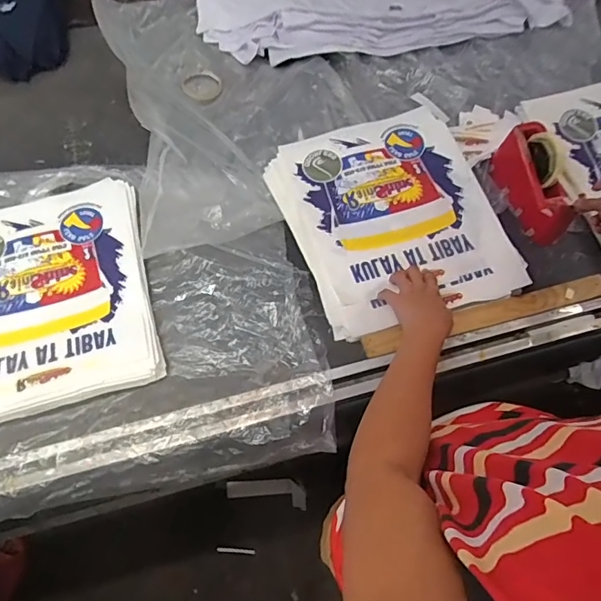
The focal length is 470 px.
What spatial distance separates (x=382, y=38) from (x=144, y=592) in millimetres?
1546

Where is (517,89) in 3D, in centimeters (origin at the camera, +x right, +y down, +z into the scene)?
(44.7, -43.4, 96.4)

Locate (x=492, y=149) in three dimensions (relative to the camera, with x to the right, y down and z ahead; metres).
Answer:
(0.368, -0.290, 0.900)

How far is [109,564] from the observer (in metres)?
1.313

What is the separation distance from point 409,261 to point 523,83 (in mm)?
497

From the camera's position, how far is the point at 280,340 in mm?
782

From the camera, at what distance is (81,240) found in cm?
84.1

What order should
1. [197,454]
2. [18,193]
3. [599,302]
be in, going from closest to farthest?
[197,454] → [599,302] → [18,193]

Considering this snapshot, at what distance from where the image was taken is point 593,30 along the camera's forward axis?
996mm

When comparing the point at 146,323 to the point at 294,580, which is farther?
the point at 294,580

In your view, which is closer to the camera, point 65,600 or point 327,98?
point 327,98

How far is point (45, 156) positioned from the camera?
0.946 m

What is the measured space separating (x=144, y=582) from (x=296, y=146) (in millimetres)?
1245

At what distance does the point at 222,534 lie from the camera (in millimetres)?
1375

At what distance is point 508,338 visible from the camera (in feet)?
2.506

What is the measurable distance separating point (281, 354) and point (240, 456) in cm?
17.4

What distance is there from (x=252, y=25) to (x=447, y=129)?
19.62 inches

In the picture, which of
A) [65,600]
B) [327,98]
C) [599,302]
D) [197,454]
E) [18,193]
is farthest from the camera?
[65,600]

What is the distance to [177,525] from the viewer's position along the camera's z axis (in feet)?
4.459

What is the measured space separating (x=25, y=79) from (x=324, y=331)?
86.3cm

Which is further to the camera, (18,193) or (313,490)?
(313,490)

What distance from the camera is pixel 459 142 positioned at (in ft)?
2.995

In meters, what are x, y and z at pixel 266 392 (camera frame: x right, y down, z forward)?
(-0.053, 0.142, 0.724)
